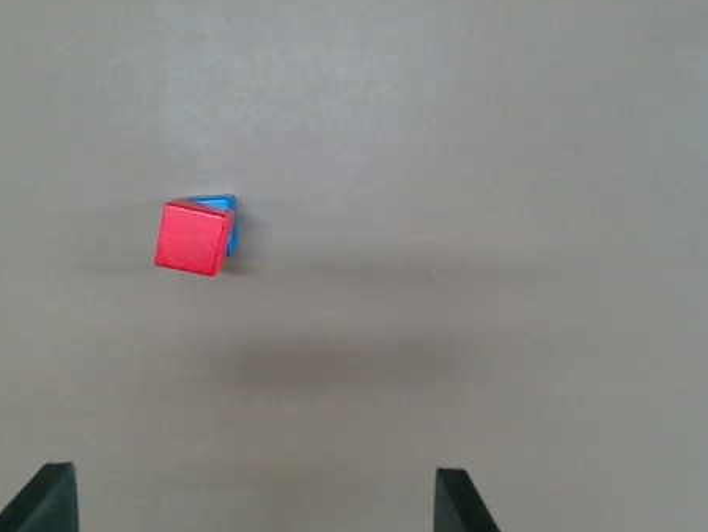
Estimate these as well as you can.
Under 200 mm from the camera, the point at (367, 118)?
Nope
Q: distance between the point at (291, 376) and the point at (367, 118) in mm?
251
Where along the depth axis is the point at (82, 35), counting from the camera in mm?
511
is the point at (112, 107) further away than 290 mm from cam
Yep
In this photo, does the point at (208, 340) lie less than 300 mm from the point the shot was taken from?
Nope
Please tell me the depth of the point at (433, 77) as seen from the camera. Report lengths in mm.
544
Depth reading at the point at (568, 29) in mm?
547
